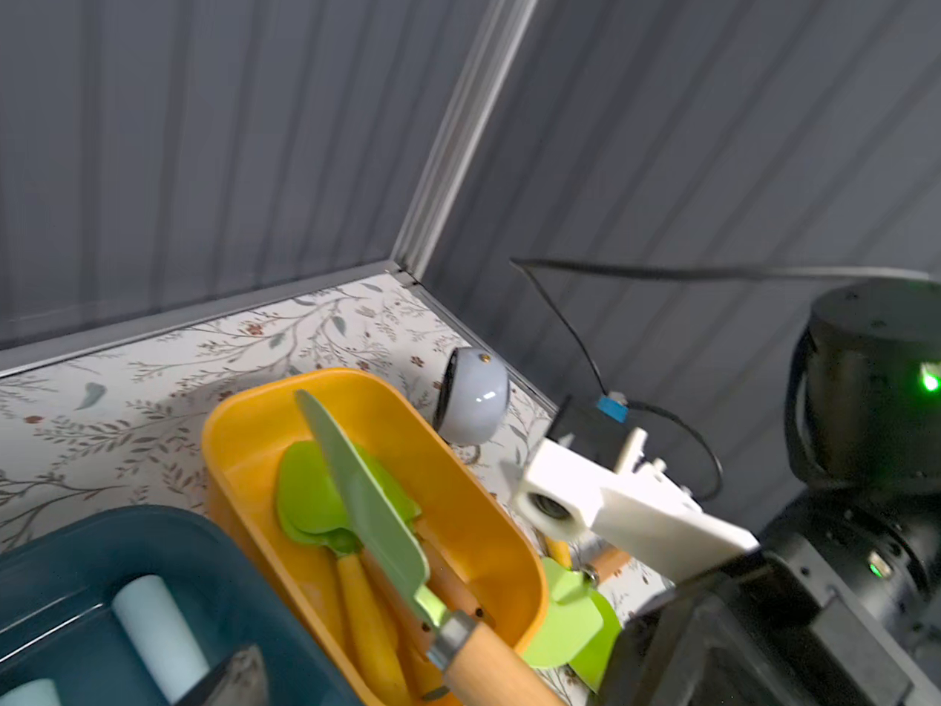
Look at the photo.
Could you work out how far sideways the hand has to go to line up with the orange box at 241,436?
Answer: 0.170 m to the left, roughly.
Along the approach direction, how far must the gripper still advance to reach the held handle at 504,699?
Answer: 0.035 m.
tcp to the orange box at 241,436 along the approach axis, how far
Answer: 0.248 m from the fingertips.
As viewed from the wrist camera, by how much is the held handle at 504,699 above or below the gripper's line?
Answer: Approximately 0.062 m down.
